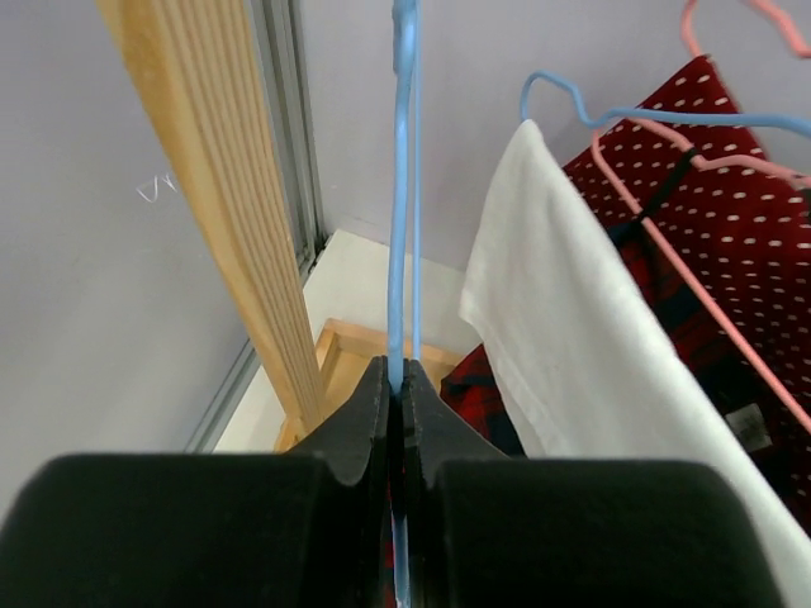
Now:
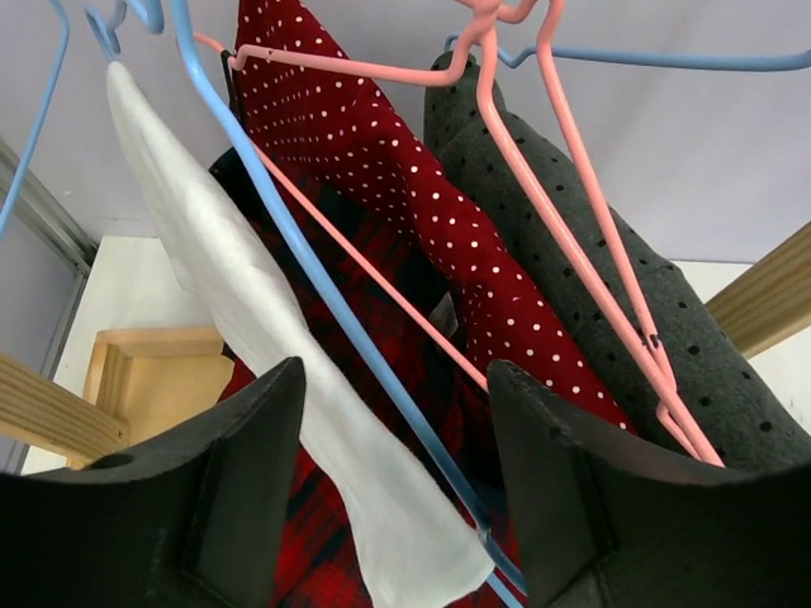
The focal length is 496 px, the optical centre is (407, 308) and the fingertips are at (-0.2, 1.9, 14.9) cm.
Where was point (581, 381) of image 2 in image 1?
out of view
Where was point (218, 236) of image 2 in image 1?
[639, 319]
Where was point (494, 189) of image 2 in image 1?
out of view
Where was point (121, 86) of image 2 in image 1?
[534, 144]
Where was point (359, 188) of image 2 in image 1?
[721, 288]
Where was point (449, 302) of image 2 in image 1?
[754, 413]
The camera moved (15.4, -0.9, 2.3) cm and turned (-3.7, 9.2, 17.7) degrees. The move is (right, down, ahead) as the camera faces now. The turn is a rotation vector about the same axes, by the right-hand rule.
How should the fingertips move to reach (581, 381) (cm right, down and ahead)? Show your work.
Same point in image 1: out of view, so can't triangulate
Depth ~ 22.9 cm
Right of the camera = (x - centre x) * depth / focal length = (581 - 407) * 22.9 / 496 = 8.0 cm
Down from the camera = (y - centre y) * depth / focal length = (381 - 308) * 22.9 / 496 = 3.4 cm
Offset = (right, down, depth) - fingertips = (8.0, 3.4, 22.9) - (-0.2, 1.9, 14.9) = (8.2, 1.5, 8.0) cm
Between the fingers? no
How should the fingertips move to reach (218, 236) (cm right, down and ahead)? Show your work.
Same point in image 1: (639, 319)
Lens distortion: small
With the camera's turn undone = (639, 319) rotated by (3.7, -9.2, -17.7) degrees = (538, 232)
Disparity in x = 538 - 218 = 320 px
Pixels from centre = 538 - 407 = 131 px
Depth = (focal length * move right - pixels from centre * move ahead) / disparity = (496 * 15.4 - 131 * 2.3) / 320 = (7638.4 - 301.3) / 320 = 7337.1 / 320 = 22.9 cm
Right of the camera = (x - centre x) * depth / focal length = (218 - 407) * 22.9 / 496 = -8.7 cm
Down from the camera = (y - centre y) * depth / focal length = (236 - 308) * 22.9 / 496 = -3.3 cm
Offset = (right, down, depth) - fingertips = (-8.7, -3.3, 22.9) - (-0.2, 1.9, 14.9) = (-8.5, -5.2, 8.0) cm
Between the fingers? no
